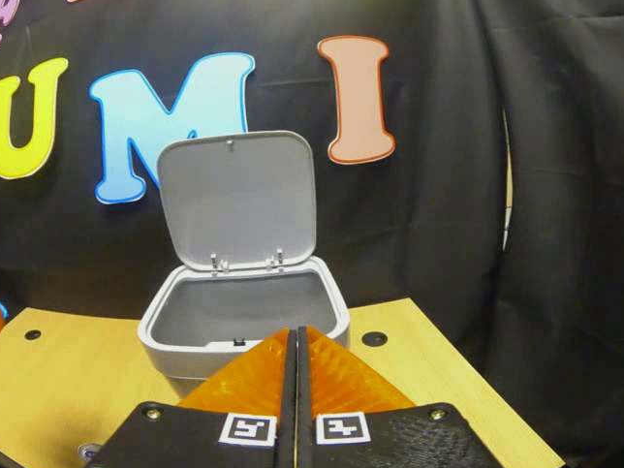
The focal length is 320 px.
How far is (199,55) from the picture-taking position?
48.8 cm

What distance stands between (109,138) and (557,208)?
3.043ft

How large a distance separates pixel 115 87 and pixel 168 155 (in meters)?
0.353

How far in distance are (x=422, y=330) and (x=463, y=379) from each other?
19.4 centimetres

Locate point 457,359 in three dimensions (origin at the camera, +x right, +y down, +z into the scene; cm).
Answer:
(28.8, 29.1, 51.9)

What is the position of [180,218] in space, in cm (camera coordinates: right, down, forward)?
(-16.7, -1.9, 36.9)

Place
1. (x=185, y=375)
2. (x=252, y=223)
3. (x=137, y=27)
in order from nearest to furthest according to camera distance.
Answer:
(x=185, y=375)
(x=252, y=223)
(x=137, y=27)

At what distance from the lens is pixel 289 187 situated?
1.229 ft

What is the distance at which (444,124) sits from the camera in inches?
24.75

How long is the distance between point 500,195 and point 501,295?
0.280m

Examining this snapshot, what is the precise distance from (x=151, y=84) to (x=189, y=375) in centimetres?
57.8

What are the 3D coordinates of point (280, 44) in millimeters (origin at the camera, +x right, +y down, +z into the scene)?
(-60, -430, 511)

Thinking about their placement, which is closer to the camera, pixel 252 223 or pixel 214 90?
pixel 252 223

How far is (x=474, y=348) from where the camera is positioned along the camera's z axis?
77.2cm

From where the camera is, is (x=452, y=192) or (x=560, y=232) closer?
(x=560, y=232)

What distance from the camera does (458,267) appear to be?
723 millimetres

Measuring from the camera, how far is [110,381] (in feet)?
1.487

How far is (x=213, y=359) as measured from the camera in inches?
9.81

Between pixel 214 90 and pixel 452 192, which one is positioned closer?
pixel 214 90

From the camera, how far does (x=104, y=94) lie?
0.470 metres

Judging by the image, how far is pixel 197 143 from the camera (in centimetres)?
32.9

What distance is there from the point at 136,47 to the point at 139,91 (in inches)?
4.85

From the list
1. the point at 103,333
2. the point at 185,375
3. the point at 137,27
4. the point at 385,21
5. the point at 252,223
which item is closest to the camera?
the point at 185,375
